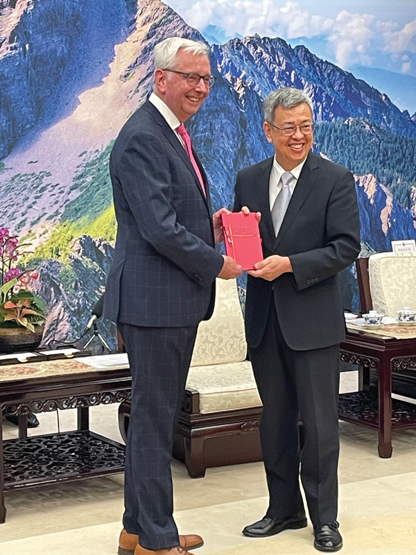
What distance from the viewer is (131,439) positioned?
284 centimetres

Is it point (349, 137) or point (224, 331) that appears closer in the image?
point (224, 331)

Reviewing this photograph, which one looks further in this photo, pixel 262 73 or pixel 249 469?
pixel 262 73

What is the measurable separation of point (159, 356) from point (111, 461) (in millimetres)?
1340

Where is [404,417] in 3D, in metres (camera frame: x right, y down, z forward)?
(1.07, 0.76, 4.68)

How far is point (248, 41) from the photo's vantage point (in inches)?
274

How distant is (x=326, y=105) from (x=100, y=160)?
2.17 metres

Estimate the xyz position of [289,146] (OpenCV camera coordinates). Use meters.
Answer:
(0.29, -0.46, 3.02)

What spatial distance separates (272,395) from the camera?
3.17 meters

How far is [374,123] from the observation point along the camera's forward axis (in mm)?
7543

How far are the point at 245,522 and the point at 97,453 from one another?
925 mm

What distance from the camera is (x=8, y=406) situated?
366 cm

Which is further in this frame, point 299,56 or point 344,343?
point 299,56

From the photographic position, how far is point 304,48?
7.17m

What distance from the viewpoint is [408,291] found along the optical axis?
17.3 ft

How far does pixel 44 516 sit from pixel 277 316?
4.56 ft

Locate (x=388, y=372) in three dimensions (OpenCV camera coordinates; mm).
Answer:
(933, 489, 4445)

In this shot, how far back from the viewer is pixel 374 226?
7.53 m

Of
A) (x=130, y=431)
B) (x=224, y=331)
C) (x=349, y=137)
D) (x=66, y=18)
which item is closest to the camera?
(x=130, y=431)

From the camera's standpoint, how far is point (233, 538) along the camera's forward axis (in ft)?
10.6

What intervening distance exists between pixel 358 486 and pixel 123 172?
1.98m

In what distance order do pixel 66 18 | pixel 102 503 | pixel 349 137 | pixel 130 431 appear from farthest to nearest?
1. pixel 349 137
2. pixel 66 18
3. pixel 102 503
4. pixel 130 431

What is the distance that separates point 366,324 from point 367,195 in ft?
9.46
